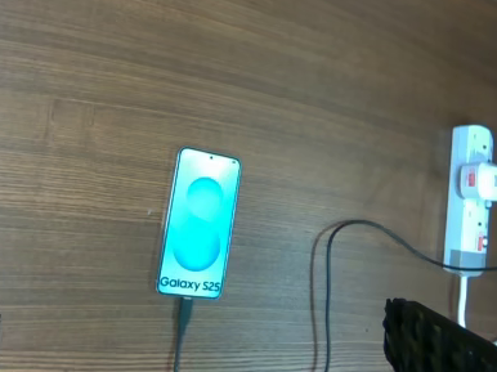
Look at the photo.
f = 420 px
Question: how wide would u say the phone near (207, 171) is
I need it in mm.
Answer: ~71 mm

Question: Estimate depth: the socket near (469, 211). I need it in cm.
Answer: ~55.8 cm

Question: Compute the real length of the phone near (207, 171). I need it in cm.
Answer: ~14.5 cm

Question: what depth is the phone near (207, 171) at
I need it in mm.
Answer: ~425 mm

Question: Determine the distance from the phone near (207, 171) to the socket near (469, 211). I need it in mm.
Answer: ~383 mm

